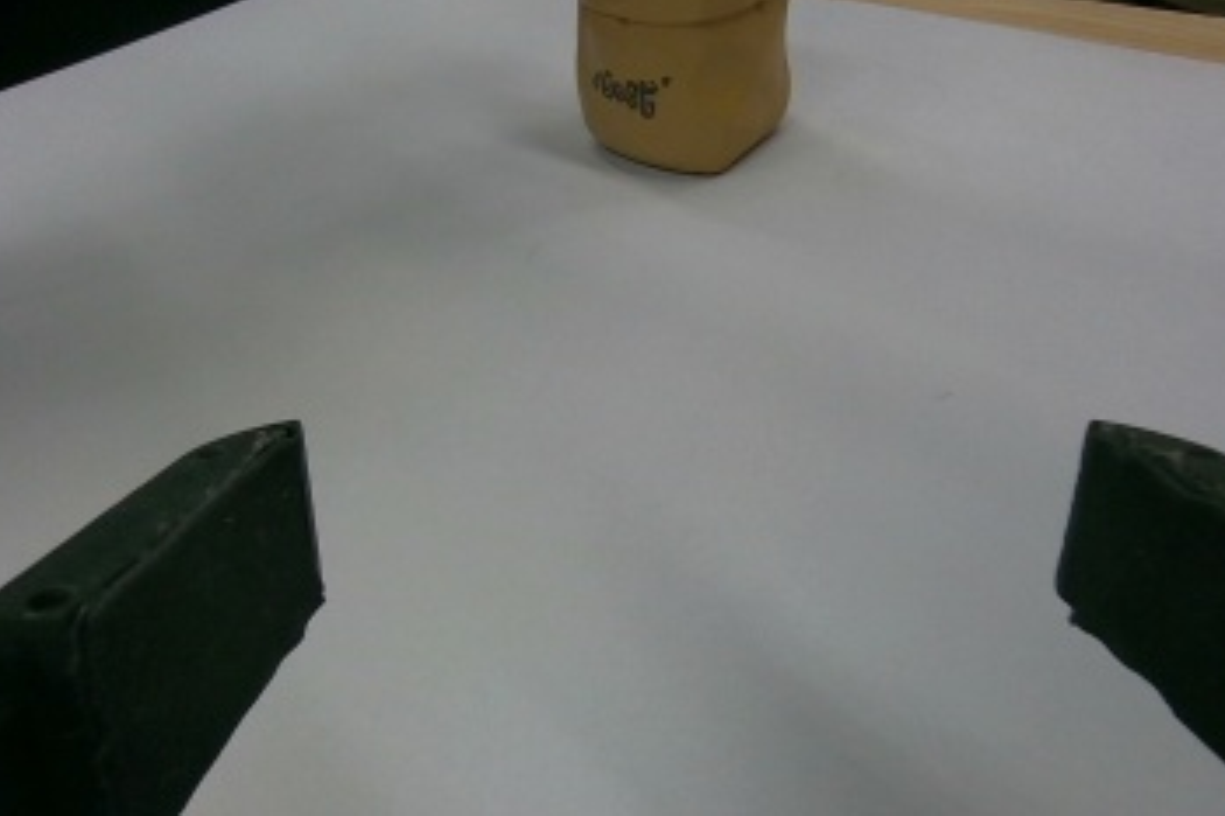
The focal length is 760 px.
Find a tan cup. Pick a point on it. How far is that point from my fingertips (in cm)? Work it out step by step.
Where the fingertips would meet: pixel (678, 439), depth ≈ 11.2 cm
Tan cup: pixel (684, 68), depth ≈ 26.5 cm
Forward = object depth − fingertip depth = 26.5 − 11.2 = 15.3 cm
Right of the fingertips ≈ 1.4 cm
Down from the fingertips ≈ -12.0 cm
Total distance = √(forward² + right² + down²) = √(15.3² + 1.4² + (-12.0)²) = 19.5 cm
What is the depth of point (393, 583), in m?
0.185
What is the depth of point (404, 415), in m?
0.226
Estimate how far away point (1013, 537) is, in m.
0.169
